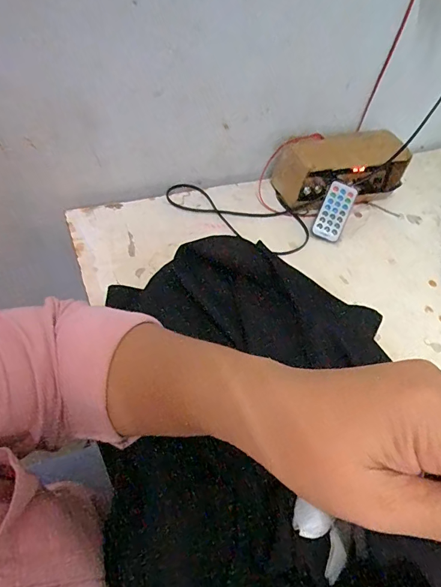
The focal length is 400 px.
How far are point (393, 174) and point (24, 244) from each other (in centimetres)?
53.7

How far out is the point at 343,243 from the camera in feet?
1.804

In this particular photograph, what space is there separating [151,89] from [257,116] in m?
0.150

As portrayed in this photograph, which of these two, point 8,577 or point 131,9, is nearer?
point 8,577

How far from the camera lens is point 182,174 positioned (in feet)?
1.849

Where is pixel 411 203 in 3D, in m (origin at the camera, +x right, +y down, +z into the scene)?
(0.296, -0.139, 0.618)

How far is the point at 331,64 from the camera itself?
51.3cm

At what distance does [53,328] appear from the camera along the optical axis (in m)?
0.287

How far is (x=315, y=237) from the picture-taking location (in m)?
0.548

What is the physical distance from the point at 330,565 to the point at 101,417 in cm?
17.7

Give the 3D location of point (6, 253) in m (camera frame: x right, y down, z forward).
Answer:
(-0.292, -0.055, 0.545)

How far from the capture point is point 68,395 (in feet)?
0.864

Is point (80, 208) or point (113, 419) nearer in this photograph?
point (113, 419)

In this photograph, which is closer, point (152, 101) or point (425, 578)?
point (425, 578)

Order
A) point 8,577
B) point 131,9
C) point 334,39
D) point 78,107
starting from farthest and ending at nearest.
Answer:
point 334,39 > point 78,107 > point 131,9 > point 8,577

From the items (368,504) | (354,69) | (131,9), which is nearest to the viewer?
(368,504)

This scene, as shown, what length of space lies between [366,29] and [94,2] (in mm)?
334

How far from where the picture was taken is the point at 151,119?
1.599 feet

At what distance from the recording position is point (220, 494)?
321 millimetres

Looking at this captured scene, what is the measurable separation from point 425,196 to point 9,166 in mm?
592

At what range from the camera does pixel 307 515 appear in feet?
0.851

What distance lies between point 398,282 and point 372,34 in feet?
1.047

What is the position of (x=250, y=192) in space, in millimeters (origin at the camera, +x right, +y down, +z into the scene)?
(43, -145, 575)
